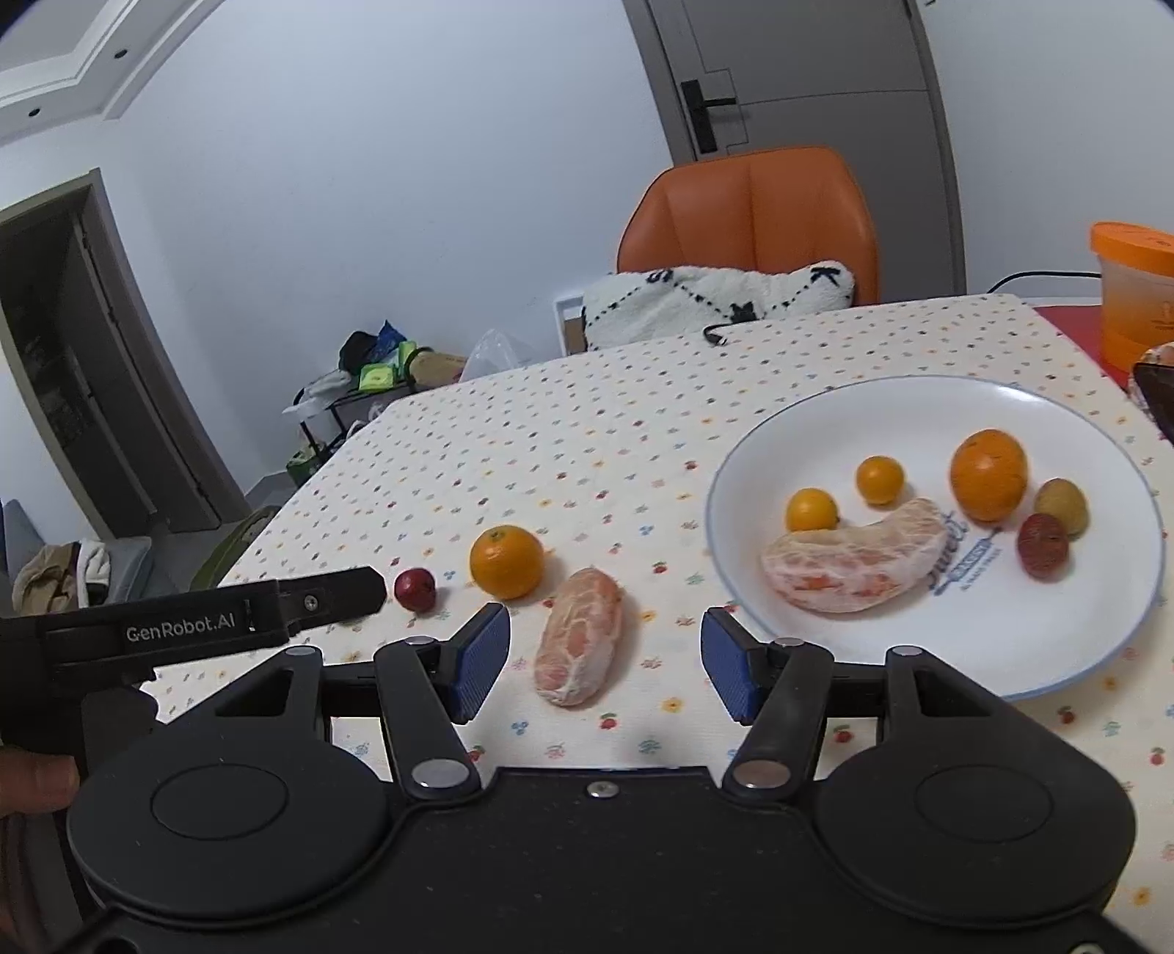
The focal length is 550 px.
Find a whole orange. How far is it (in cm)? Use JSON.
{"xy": [507, 555], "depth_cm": 26.3}
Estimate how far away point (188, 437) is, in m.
2.185
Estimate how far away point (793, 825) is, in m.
0.048
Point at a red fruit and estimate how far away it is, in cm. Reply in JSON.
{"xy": [413, 588], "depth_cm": 27.9}
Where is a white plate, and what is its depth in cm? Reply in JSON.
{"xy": [1017, 634], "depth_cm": 16.1}
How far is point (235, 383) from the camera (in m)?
2.217
